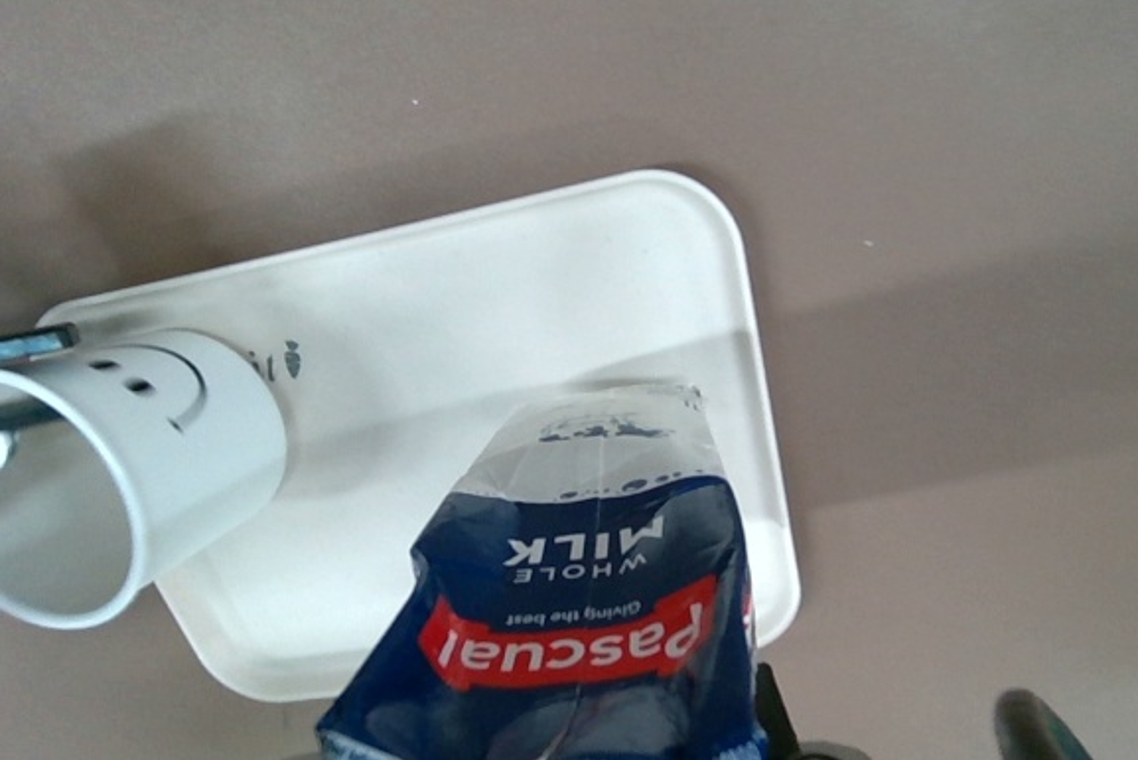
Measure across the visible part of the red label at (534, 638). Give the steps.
Actual span ≈ 5.0 cm
Edges: (421, 649), (710, 623)
Apparent span = √((710 - 421)² + (649 - 623)²) = 290 px
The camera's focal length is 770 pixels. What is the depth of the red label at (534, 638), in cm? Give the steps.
Depth = focal length × actual span / apparent span = 770 × 5.0 / 290 = 13.3 cm
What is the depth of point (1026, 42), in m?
0.251
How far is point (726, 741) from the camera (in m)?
0.111
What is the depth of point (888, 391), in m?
0.308
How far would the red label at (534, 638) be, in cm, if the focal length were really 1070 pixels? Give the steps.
Depth = focal length × actual span / apparent span = 1070 × 5.0 / 290 = 18.4 cm
